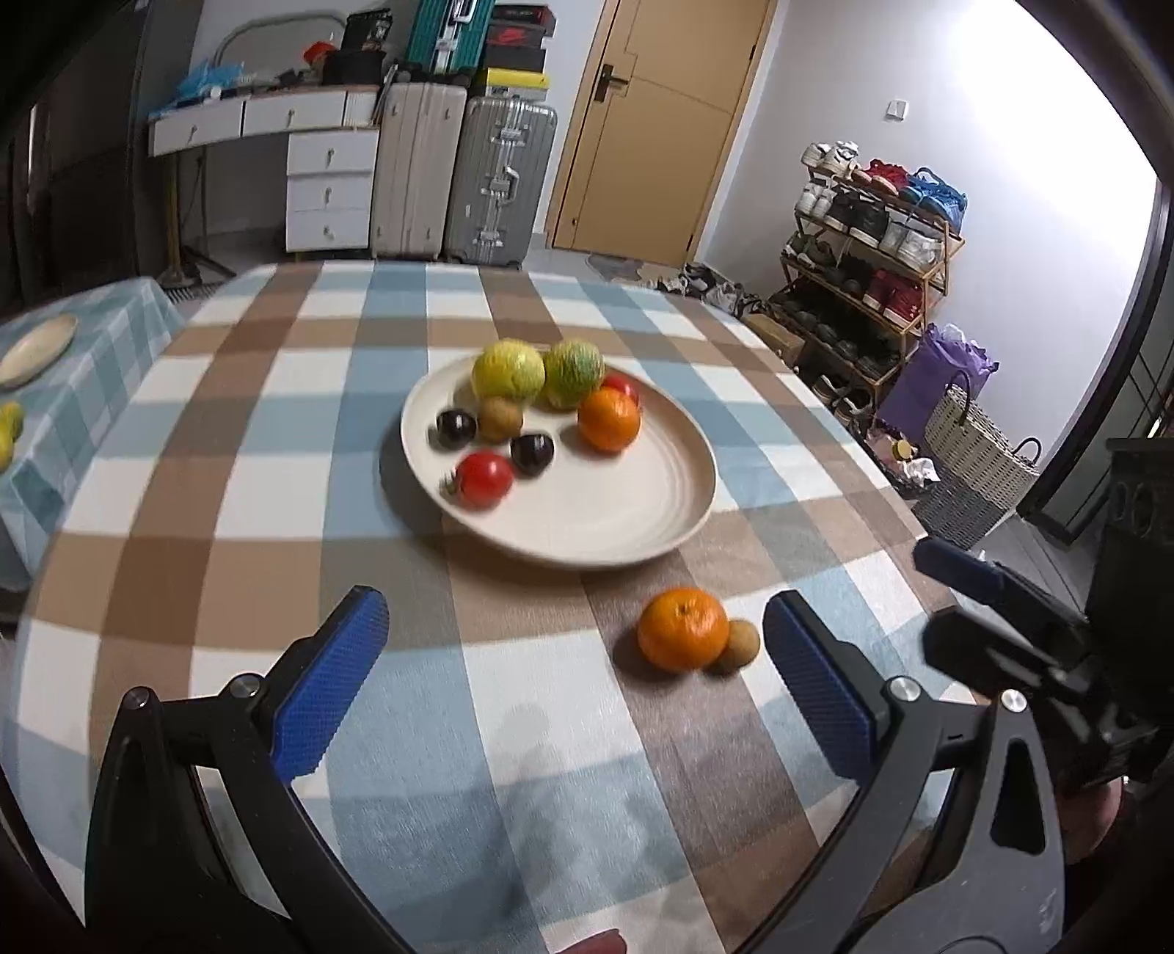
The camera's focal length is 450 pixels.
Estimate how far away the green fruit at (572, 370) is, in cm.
36.9
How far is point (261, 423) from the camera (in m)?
0.286
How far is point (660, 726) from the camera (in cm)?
20.2
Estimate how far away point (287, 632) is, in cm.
18.7
